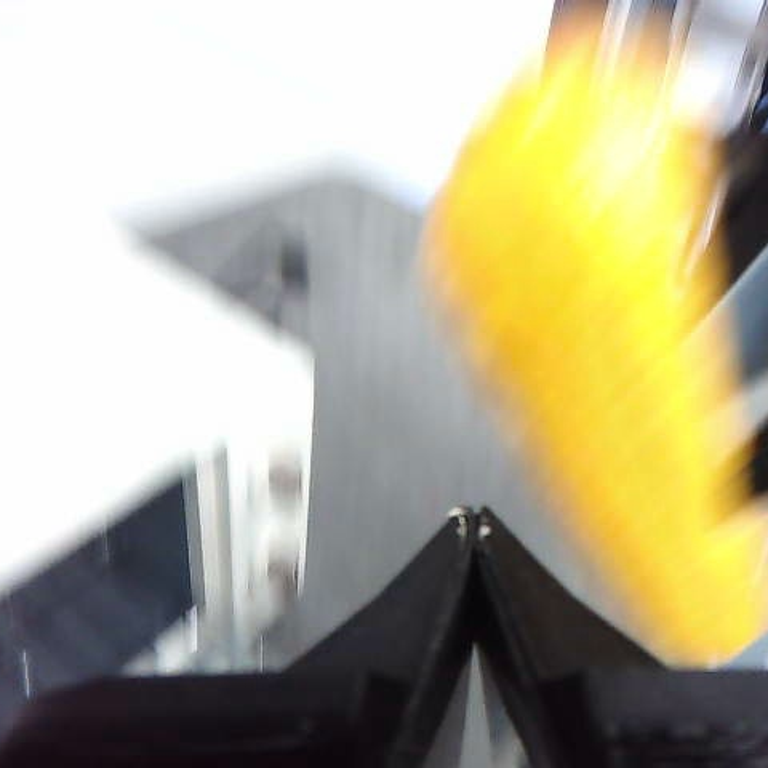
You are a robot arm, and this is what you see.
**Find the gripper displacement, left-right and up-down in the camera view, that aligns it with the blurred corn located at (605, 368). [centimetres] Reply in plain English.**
The alignment correction needed for the blurred corn located at (605, 368) in the end effector's frame is 2.2 cm right and 2.9 cm up.

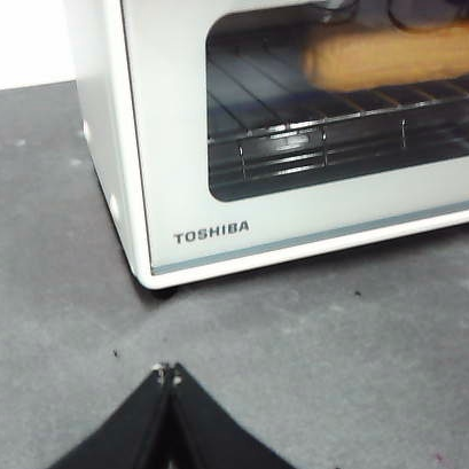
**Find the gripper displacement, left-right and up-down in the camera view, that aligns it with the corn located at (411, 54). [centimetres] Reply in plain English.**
The alignment correction needed for the corn located at (411, 54) in the end effector's frame is 11.2 cm right and 8.2 cm up.

